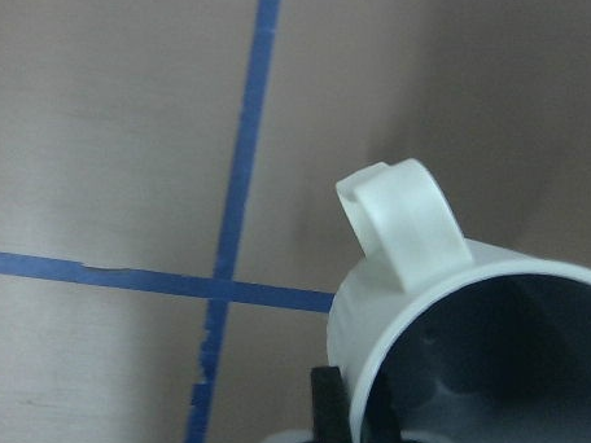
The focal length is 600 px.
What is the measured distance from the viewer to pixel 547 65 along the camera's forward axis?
0.937 ft

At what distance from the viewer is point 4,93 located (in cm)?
26.5

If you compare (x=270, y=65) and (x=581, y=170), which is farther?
(x=581, y=170)

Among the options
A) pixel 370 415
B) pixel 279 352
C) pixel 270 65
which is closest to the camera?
pixel 370 415

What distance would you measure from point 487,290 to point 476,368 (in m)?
0.030

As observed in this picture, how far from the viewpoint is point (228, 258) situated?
0.285m

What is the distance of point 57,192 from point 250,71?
0.104 metres

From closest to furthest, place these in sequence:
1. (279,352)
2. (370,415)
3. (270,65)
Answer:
(370,415) < (270,65) < (279,352)

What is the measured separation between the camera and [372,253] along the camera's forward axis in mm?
183

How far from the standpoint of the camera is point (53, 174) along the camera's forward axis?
27.2 centimetres

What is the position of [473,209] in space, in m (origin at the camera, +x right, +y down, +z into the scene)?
(0.087, -0.006, 0.293)

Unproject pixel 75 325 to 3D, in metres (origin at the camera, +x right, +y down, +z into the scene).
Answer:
(-0.102, 0.048, 0.283)

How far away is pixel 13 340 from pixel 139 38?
151 millimetres

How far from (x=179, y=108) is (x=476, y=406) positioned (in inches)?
6.94

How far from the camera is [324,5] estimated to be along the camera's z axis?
10.71 inches

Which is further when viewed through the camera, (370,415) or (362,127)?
(362,127)

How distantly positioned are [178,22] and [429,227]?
169 millimetres

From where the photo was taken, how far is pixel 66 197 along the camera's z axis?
27.4 centimetres

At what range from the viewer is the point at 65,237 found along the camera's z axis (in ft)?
0.909

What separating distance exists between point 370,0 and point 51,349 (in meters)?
0.220

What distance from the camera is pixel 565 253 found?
301mm

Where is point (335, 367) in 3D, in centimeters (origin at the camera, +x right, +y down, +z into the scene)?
(1.0, 3.8, 15.9)

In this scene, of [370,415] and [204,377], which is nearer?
[370,415]
